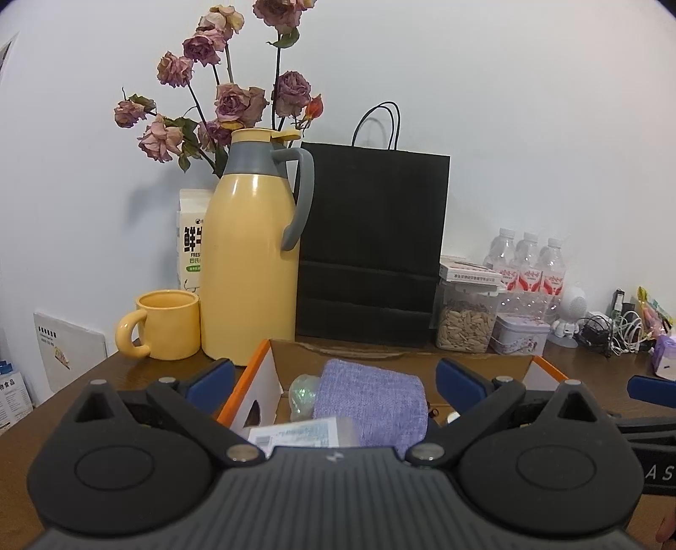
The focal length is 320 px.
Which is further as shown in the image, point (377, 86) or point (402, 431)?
point (377, 86)

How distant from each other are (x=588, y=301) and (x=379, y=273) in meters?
0.57

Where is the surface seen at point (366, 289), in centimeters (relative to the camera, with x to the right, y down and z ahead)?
(4.9, 1.1, 51.8)

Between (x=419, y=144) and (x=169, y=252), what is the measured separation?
0.59 m

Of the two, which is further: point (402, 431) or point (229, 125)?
point (229, 125)

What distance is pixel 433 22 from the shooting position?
0.50 metres

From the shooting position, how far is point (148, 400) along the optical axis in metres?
0.08

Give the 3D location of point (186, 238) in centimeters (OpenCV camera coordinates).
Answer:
(-23.4, -6.9, 45.0)

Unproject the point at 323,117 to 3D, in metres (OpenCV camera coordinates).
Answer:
(-0.026, -0.328, 0.569)

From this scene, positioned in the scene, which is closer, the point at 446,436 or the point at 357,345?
the point at 446,436

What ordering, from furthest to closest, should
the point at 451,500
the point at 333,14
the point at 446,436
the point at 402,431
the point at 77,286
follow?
the point at 77,286 > the point at 333,14 > the point at 402,431 > the point at 446,436 > the point at 451,500

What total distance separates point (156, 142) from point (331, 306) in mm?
384

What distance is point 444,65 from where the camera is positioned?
0.52m

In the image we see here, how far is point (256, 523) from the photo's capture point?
0.128 ft

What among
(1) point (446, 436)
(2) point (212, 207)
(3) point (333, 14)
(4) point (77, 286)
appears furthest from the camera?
(4) point (77, 286)

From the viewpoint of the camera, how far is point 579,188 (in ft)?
1.81

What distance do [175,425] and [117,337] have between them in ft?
1.12

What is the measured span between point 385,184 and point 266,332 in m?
0.29

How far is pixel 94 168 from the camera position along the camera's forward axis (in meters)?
0.62

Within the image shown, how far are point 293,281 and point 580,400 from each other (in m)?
0.38

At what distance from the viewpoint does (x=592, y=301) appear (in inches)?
23.69

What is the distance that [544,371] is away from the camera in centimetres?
30.3

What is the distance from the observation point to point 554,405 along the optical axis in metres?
0.07
